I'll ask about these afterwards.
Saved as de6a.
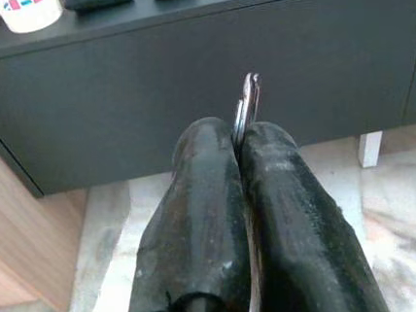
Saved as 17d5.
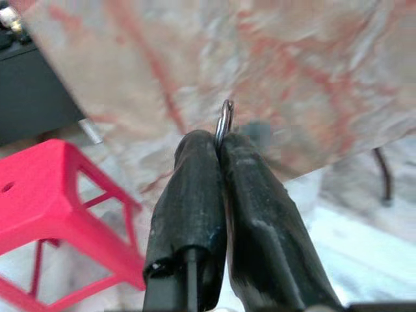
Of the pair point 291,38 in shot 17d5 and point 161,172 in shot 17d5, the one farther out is point 161,172 in shot 17d5.
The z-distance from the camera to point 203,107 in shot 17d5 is 47.6cm.
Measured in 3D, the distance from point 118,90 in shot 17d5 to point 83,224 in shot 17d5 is 33.8cm.
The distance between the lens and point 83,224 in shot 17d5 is 58.5cm.
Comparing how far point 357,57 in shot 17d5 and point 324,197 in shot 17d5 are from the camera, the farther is point 324,197 in shot 17d5.
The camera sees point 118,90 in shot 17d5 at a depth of 42.2cm.
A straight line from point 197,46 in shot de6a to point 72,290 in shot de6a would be 65.5cm long.
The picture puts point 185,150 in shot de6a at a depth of 7.8cm.
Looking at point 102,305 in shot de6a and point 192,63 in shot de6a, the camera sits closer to point 192,63 in shot de6a.
